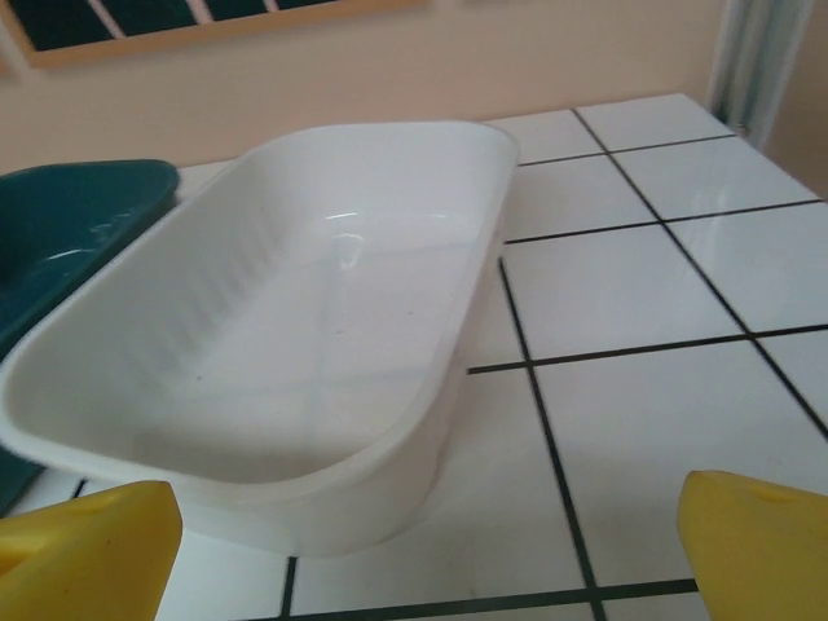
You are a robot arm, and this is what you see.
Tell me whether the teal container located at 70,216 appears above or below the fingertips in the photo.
Above
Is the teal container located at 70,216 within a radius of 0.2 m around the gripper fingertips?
No
